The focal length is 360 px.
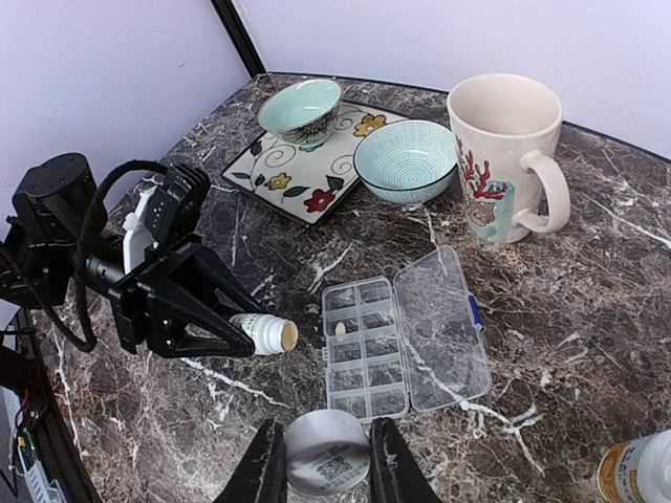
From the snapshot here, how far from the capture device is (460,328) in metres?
0.29

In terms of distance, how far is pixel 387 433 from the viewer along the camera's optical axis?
8.1cm

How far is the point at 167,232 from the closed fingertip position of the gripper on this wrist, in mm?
175

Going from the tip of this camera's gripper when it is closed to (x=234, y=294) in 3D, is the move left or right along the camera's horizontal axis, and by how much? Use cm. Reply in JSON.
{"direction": "left", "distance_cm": 7.0}

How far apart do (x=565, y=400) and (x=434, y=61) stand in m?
0.48

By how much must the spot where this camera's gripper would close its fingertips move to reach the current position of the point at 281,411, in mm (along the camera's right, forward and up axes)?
(-39, 204, -89)

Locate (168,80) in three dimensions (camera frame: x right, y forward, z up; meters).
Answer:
(-0.325, 0.638, 0.356)

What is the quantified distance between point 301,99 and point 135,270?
0.35 m

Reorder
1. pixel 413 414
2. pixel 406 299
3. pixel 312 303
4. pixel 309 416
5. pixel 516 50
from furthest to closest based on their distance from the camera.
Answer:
pixel 516 50 → pixel 312 303 → pixel 406 299 → pixel 413 414 → pixel 309 416

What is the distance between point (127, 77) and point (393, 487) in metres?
0.76

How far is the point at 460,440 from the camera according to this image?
238mm

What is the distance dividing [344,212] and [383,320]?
0.14 m

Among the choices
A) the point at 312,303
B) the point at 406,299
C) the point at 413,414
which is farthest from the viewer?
the point at 312,303

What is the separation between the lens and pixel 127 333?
234 mm

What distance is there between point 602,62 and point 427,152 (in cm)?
26.2

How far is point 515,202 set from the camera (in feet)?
0.87

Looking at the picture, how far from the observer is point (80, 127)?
0.54m

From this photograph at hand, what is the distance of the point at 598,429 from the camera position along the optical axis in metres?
0.20

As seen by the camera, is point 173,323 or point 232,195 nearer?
point 173,323

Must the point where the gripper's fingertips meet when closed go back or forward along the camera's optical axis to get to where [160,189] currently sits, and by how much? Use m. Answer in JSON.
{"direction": "forward", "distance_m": 0.112}

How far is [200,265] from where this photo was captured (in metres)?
0.27

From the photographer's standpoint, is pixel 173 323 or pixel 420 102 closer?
pixel 173 323

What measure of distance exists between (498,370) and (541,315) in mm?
63

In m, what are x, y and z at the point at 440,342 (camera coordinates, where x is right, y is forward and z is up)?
(0.098, 0.290, -0.077)

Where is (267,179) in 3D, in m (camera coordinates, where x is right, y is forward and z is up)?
(-0.077, 0.471, 0.097)

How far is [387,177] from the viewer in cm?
38.5

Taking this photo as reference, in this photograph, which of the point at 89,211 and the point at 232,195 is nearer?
the point at 89,211
